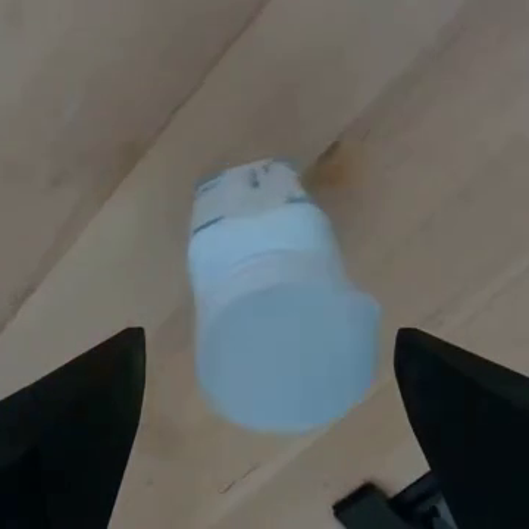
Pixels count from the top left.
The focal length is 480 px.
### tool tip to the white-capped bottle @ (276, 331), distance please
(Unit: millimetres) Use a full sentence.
From the end effector fingertips to the white-capped bottle @ (276, 331) it is 13 millimetres.

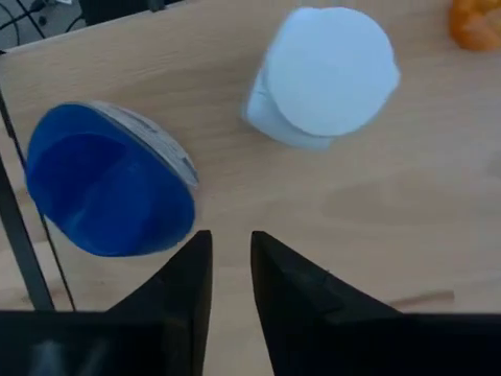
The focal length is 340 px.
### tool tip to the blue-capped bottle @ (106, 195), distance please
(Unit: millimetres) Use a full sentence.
From the end effector fingertips to the blue-capped bottle @ (106, 195) it is 46 millimetres.

